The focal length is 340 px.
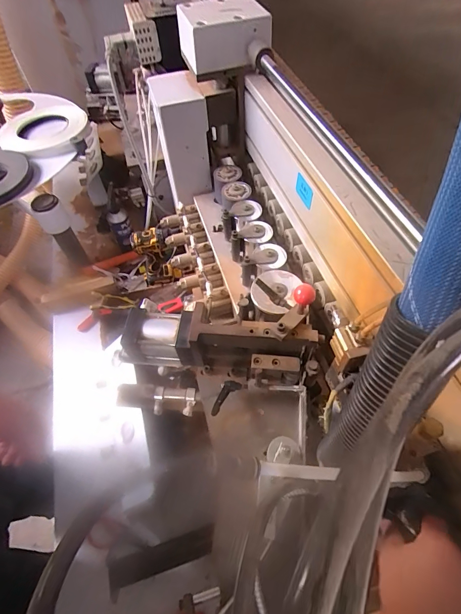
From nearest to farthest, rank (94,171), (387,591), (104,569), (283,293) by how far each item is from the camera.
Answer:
(387,591)
(283,293)
(104,569)
(94,171)

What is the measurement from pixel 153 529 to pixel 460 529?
612 mm

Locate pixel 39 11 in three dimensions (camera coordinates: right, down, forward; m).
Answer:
(-0.724, -1.121, 1.277)

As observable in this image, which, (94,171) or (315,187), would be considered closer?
(315,187)

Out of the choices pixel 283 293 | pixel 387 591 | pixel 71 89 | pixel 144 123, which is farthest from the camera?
pixel 71 89

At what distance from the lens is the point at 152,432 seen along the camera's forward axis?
83.5 cm

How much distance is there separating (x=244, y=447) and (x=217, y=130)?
28.07 inches

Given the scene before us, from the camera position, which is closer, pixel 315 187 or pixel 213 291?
pixel 315 187

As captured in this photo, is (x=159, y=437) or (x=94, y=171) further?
(x=94, y=171)

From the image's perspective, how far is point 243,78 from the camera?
0.692m

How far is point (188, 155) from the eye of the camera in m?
0.805

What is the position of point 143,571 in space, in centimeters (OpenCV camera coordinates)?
(-18.0, 54.7, 69.7)

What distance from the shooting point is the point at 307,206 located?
58.3 centimetres

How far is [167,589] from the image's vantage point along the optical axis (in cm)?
67.6

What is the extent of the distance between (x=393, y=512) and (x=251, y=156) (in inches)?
28.89

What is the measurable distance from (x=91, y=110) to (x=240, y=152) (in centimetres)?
70.8

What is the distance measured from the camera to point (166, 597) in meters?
0.667

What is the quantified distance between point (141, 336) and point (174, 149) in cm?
46.5

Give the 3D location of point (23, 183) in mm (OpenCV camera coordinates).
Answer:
(-576, -344, 938)

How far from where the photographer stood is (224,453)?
1.719 ft

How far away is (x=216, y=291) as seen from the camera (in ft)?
2.390

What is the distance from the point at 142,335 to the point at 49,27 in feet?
4.782

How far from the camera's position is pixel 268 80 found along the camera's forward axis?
2.112 feet
